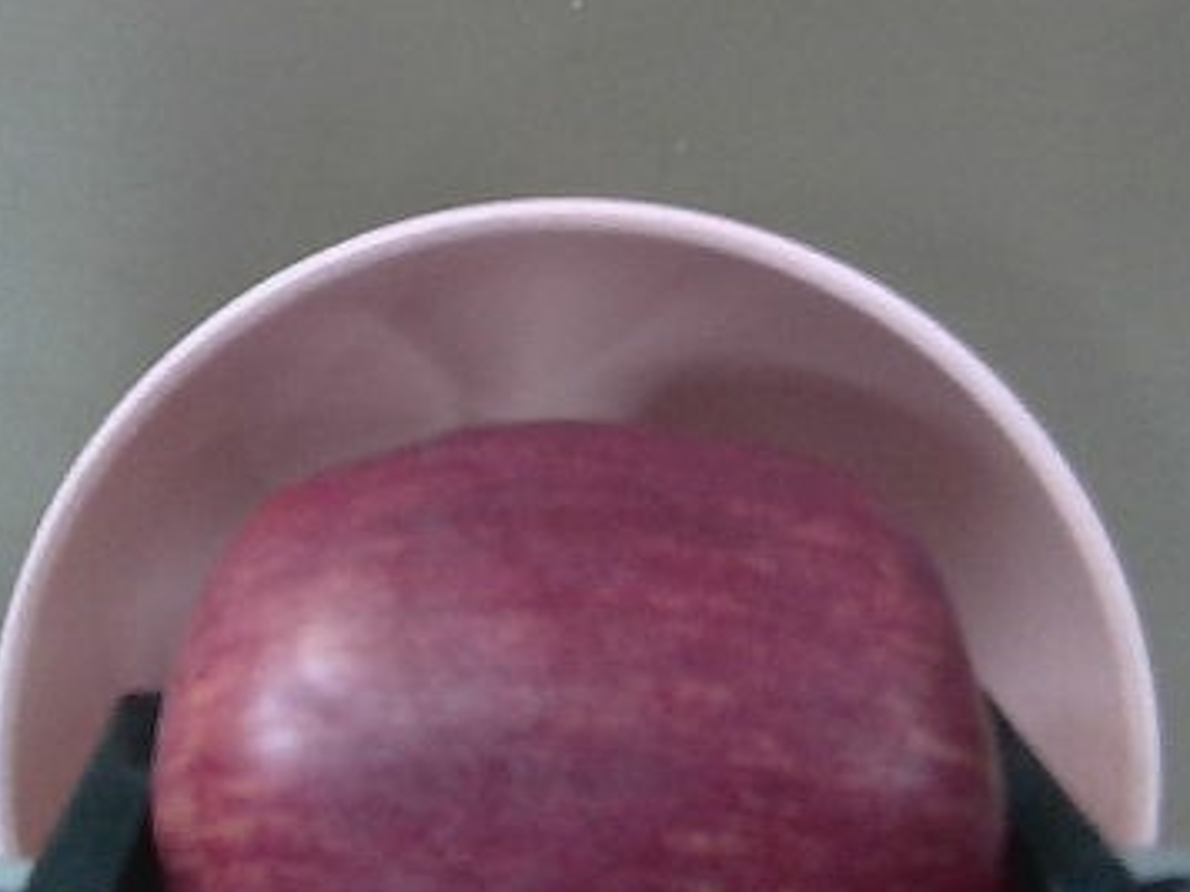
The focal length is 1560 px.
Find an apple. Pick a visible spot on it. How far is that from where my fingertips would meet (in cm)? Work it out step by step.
Where the fingertips would meet: pixel (544, 771), depth ≈ 15.9 cm
Apple: pixel (579, 816), depth ≈ 12.0 cm
Forward = object depth − fingertip depth = 12.0 − 15.9 = -3.9 cm
Right of the fingertips ≈ 0.0 cm
Down from the fingertips ≈ -0.6 cm
Total distance = √(forward² + right² + down²) = √((-3.9)² + 0.0² + (-0.6)²) = 3.9 cm
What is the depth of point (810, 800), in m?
0.123
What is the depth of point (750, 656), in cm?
12.9
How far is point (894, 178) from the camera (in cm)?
20.9
